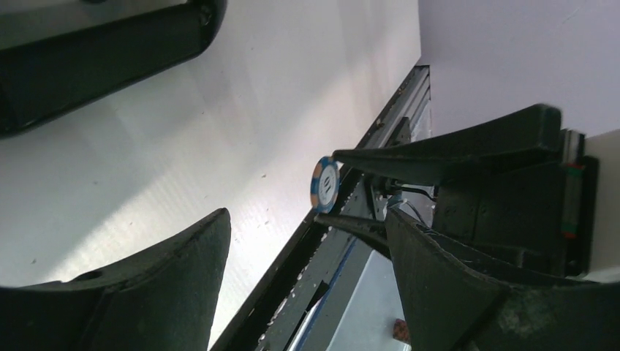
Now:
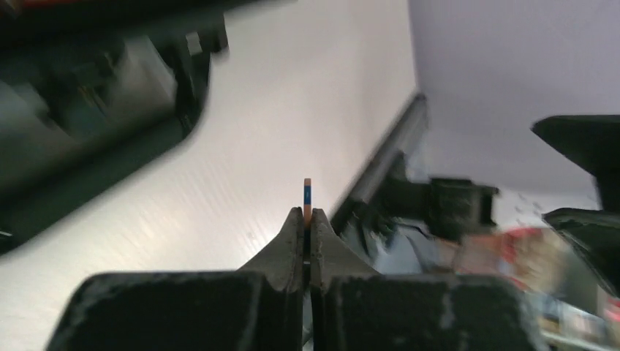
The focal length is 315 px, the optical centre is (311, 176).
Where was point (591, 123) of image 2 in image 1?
moved
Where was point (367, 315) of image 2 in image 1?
on the gripper
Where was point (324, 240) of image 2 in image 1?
on the gripper
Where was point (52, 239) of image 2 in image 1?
[56, 143]
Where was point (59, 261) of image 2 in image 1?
[64, 170]
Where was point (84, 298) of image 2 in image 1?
on the gripper
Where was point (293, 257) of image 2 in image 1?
on the gripper
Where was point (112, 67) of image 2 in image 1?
out of view
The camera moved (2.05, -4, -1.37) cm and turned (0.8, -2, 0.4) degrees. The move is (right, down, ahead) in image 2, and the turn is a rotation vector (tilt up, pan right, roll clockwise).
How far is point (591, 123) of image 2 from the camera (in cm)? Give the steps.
Same point in image 1: it moved, so can't triangulate
Depth ≈ 17.7 cm
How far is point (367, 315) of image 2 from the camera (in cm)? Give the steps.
Same point in image 1: it moves with the camera, so can't triangulate
Depth ≈ 3.1 cm
